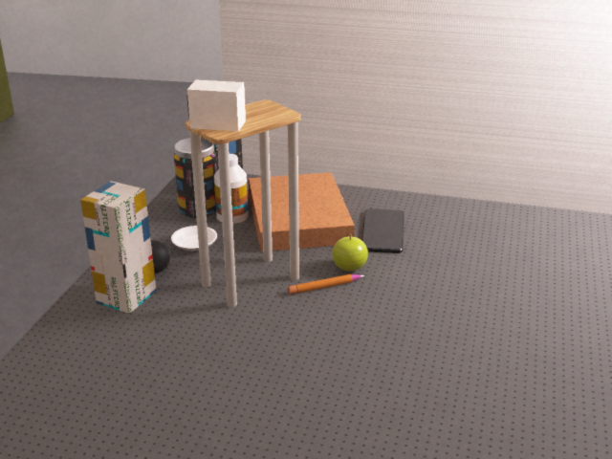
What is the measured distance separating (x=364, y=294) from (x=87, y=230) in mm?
446

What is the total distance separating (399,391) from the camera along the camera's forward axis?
1125 millimetres

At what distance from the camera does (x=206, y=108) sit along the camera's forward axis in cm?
117.9

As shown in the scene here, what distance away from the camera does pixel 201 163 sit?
4.111ft

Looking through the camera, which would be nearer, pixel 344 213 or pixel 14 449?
pixel 14 449

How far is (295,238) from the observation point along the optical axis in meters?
1.34

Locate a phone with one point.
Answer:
(383,230)

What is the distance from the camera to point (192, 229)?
149.9cm

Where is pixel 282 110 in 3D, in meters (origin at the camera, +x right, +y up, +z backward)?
(-0.036, 0.182, -1.261)

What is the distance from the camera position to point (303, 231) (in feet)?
4.75

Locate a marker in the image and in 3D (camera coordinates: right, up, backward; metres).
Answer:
(322,283), at (0.027, -0.088, -1.344)

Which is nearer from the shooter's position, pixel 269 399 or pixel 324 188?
pixel 269 399

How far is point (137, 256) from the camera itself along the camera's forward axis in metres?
1.27

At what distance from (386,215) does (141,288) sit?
498mm

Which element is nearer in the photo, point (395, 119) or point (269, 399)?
point (269, 399)

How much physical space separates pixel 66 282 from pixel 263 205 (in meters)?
1.44

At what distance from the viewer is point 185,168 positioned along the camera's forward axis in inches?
59.64

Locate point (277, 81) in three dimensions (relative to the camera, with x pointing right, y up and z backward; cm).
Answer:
(-6.6, 34.8, -194.6)

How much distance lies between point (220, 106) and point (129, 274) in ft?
0.99
